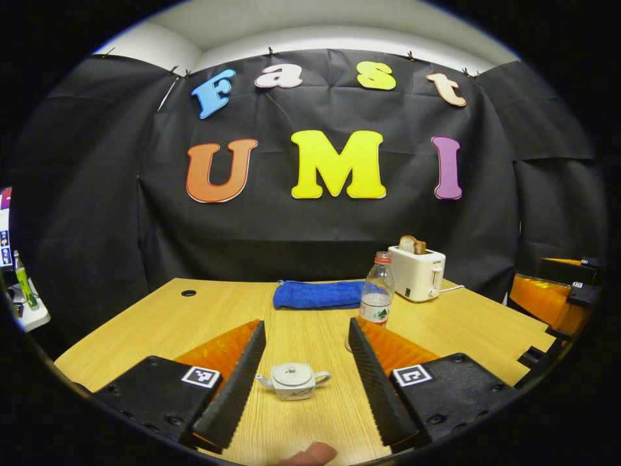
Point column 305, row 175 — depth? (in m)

0.718

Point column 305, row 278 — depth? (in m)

0.749

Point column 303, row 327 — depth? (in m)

0.442

